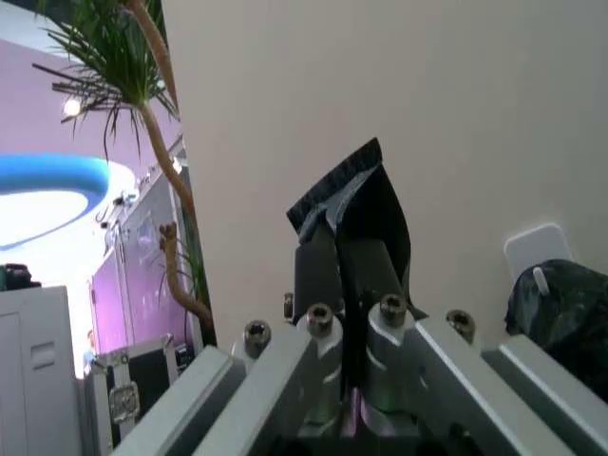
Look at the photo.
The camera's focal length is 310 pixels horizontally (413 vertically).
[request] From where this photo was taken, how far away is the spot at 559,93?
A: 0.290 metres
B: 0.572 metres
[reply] A
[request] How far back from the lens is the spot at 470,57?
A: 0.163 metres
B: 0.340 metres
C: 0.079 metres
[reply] B
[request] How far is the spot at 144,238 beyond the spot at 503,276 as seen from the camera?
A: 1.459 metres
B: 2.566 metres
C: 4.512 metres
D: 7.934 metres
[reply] A
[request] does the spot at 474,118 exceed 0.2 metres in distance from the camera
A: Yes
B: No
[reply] A
